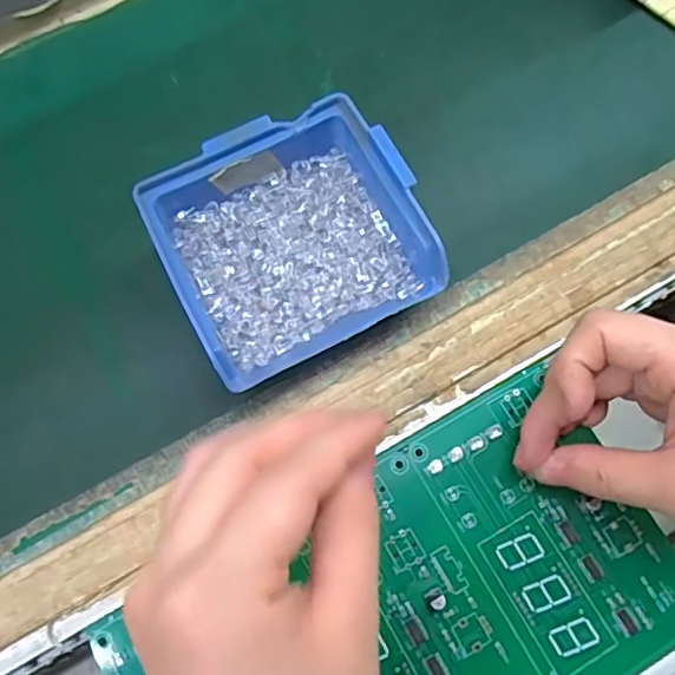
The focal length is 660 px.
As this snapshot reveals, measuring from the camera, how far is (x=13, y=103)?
338 millimetres

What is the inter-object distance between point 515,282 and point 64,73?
25.1cm

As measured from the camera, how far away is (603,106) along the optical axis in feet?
1.099

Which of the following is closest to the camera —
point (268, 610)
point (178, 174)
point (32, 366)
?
point (268, 610)

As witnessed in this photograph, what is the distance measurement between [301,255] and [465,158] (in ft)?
0.334

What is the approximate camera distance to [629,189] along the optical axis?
12.45 inches

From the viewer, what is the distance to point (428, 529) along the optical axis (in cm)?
28.4

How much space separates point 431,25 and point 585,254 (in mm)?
150

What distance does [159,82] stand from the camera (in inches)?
13.47

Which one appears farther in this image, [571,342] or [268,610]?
[571,342]

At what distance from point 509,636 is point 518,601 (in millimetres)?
14

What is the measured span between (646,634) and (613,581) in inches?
0.92

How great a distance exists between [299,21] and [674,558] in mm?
317

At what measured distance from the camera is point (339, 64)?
34.5cm

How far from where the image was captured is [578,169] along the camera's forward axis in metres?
0.325

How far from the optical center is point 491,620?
0.897 ft

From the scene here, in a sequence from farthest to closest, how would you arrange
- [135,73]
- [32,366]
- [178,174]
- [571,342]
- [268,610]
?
1. [135,73]
2. [32,366]
3. [178,174]
4. [571,342]
5. [268,610]

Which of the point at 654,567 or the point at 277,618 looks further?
the point at 654,567

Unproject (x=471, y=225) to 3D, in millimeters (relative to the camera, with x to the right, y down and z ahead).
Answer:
(64, -53, 316)

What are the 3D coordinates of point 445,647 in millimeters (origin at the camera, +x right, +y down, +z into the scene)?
(44, 127, 271)

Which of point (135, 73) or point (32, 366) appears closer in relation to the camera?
point (32, 366)

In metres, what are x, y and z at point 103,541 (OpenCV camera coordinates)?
(-0.097, 0.084, 0.273)

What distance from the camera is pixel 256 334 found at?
0.928ft
